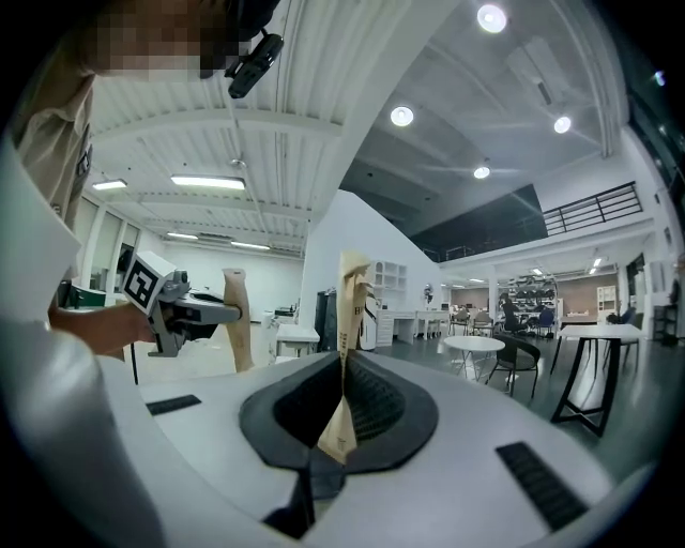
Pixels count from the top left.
- Is the spot at pixel (211,212) nearer the camera than the spot at pixel (473,359) is? True or false?
- False
- what is distance between the spot at pixel (441,141) and the spot at pixel (473,359)
Tell me briefly.
- Looks like 642 cm.
- depth of the spot at pixel (311,343)
Tell me briefly.
- Roughly 181 cm from the viewpoint.
- Depth-wise, which is further back, the spot at pixel (484,265) or the spot at pixel (310,170)? Tell me briefly.
- Probably the spot at pixel (484,265).
- The spot at pixel (441,141) is how far from the camera? Tell me briefly.
- 415 cm, roughly.
- At what distance from the camera does the spot at pixel (397,236) appear? Tell me briefly.
- About 430 cm from the camera.
